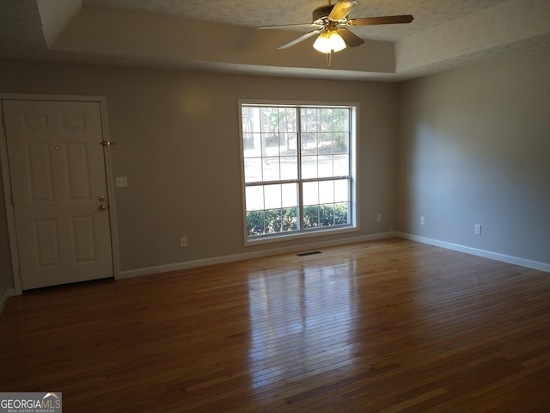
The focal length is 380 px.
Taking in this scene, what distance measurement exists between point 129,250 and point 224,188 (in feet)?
4.59

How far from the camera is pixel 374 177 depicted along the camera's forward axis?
5973 millimetres

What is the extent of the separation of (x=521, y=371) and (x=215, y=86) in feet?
13.7

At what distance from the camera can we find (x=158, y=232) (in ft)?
15.1

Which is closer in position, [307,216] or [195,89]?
[195,89]

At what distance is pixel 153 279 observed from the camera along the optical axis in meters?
4.42

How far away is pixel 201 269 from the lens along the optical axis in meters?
4.73

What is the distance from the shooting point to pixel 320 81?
5.37m

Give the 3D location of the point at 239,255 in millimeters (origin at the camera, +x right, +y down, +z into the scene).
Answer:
(-484, 659, 5094)

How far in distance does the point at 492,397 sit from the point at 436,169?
12.7 ft

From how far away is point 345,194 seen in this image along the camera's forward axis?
5.92 m

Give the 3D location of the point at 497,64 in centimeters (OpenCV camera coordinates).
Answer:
(263, -168, 445)

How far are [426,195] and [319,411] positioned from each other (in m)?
4.35

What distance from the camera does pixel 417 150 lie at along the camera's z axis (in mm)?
5742

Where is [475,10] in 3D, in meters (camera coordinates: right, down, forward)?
(2.08, -2.03, 3.90)

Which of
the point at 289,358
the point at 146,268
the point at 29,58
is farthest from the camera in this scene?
the point at 146,268

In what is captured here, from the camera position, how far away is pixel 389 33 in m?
4.58

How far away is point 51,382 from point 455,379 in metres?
2.52

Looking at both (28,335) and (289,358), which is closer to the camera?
(289,358)

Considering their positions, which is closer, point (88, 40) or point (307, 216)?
point (88, 40)

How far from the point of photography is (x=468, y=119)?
193 inches

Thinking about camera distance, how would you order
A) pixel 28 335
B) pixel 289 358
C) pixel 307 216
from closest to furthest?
pixel 289 358 < pixel 28 335 < pixel 307 216

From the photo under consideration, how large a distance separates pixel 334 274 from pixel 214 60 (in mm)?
2760
